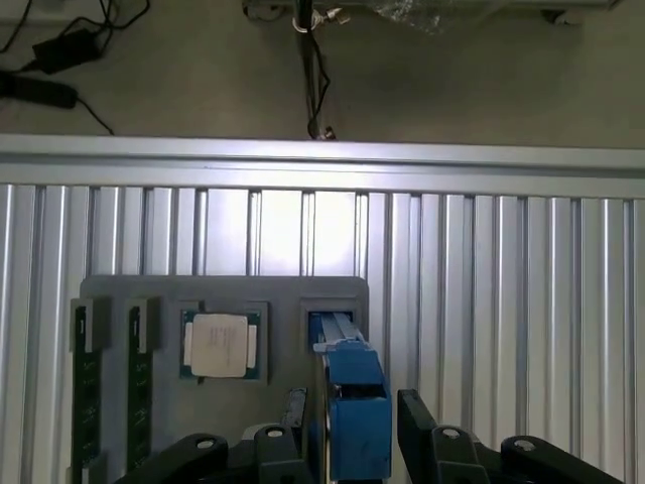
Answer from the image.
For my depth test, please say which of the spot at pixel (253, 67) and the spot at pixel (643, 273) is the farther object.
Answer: the spot at pixel (253, 67)
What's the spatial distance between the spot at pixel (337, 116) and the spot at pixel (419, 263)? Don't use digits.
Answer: ninety-four centimetres
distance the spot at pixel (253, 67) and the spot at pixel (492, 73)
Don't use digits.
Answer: seventy-one centimetres
